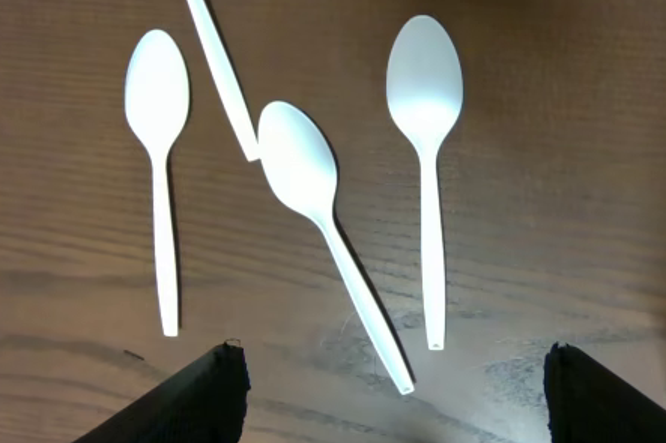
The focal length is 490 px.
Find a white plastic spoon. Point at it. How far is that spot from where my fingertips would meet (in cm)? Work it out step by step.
Where the fingertips would meet: pixel (385, 372), depth ≈ 9.5 cm
White plastic spoon: pixel (157, 78), depth ≈ 26.1 cm
Forward = object depth − fingertip depth = 26.1 − 9.5 = 16.6 cm
Right of the fingertips ≈ -12.4 cm
Down from the fingertips ≈ -9.8 cm
Straight-line distance = √(forward² + right² + down²) = √(16.6² + (-12.4)² + (-9.8)²) = 22.9 cm
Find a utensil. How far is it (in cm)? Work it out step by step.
Position in the image: (424, 75)
Edge pixels: (424, 15), (424, 314)
Size in the image = 314 − 15 = 299 px
True size ≈ 15.2 cm
Distance = focal length × true size ÷ size in the image = 490 × 15.2 ÷ 299 = 24.9 cm
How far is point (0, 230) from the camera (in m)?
0.288
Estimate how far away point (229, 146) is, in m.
0.261
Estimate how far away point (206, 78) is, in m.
0.258
